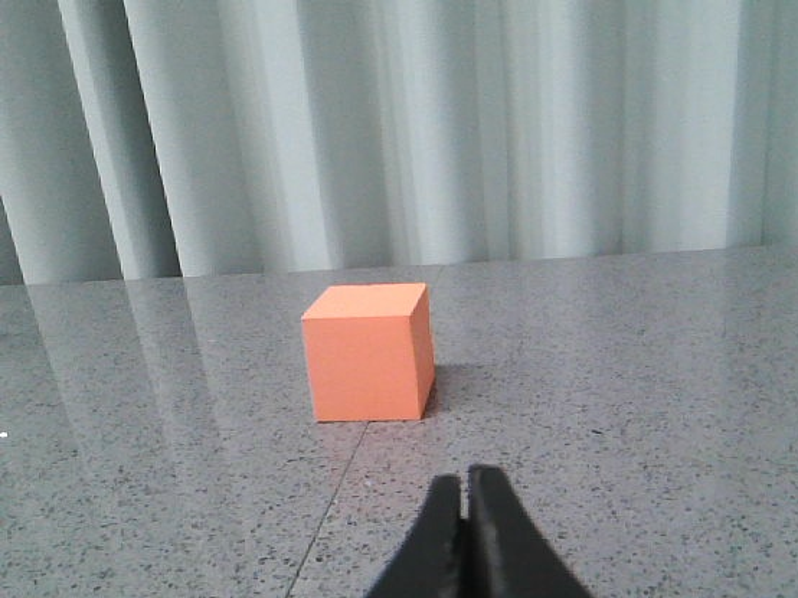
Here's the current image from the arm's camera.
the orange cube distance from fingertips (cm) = 26.9
